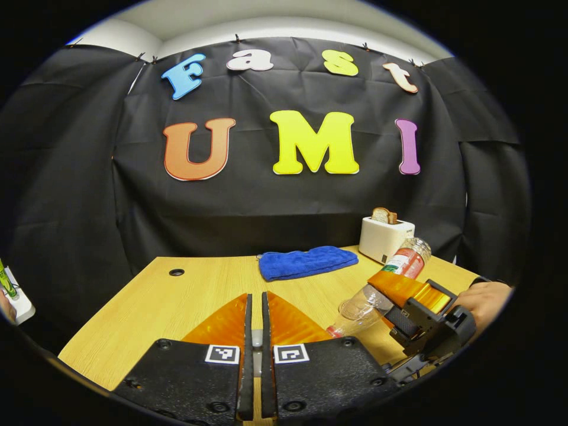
How much farther away does point x=131, y=96 sit than point x=244, y=329? I need it in millimeters. Just the number. 438
Give me the range from the camera to point x=216, y=105. I need it in millimeters. Just the number. 638
How far does point x=360, y=196 lie from the point of view of this shot? I need it in millimeters. Just the number. 708
Tell me the distance between the camera and point x=199, y=223. I need it in millimeters. Just the number. 650
Give the 3D distance separating point x=244, y=329 and point x=216, y=105. I need it in millimeters. Just the number. 848
